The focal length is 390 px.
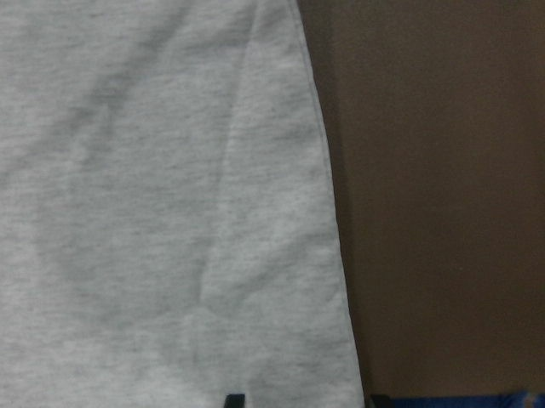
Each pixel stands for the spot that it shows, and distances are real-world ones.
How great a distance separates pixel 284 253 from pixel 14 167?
110mm

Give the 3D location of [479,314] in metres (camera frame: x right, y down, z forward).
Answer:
(0.080, 0.044, 0.153)

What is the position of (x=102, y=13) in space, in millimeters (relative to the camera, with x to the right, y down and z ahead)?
(-66, -74, 152)

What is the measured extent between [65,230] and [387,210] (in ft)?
0.412

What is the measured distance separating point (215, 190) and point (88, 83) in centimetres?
6.4

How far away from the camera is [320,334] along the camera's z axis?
0.152m

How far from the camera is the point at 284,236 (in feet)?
0.495

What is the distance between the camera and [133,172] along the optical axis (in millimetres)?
152

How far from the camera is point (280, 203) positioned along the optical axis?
0.498 feet

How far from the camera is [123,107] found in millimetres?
152

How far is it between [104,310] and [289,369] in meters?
0.075

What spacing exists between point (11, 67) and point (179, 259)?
0.100 m

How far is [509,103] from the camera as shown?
152 mm

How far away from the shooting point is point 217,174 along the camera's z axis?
152 millimetres

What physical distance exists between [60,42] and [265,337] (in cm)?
14.0

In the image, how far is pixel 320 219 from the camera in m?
0.151

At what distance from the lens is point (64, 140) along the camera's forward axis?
153 millimetres

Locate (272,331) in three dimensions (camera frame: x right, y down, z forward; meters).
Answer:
(0.000, 0.050, 0.152)
